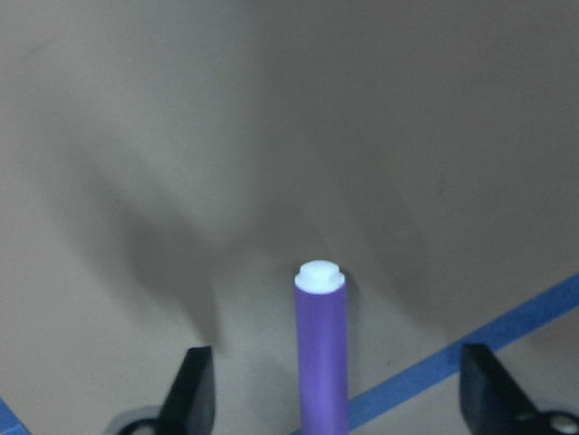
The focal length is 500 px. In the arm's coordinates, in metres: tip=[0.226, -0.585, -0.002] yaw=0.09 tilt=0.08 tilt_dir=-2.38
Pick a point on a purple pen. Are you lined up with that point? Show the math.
Purple pen: at (320, 283)
Spot straight below the gripper: (335, 364)
Error right in the picture: about -0.004 m
Error up in the picture: about 0.030 m
Picture right, in the arm's axes = (cos(yaw), sin(yaw)) = (cos(0.09), sin(0.09)) = (0.996, 0.090)
Picture up, in the arm's axes = (-sin(yaw), cos(yaw)) = (-0.090, 0.996)
Move = error right * picture right + error up * picture up = -0.004 * (0.996, 0.090) + 0.030 * (-0.090, 0.996) = (-0.007, 0.030) m
Target = tip + move = (0.226, -0.585) + (-0.007, 0.030) = (0.219, -0.555) m
Length of the move = sqrt((-0.007)^2 + 0.030^2) = 0.031 m
Lined up (within 0.02 m)? 0.031 >= 0.02, so no
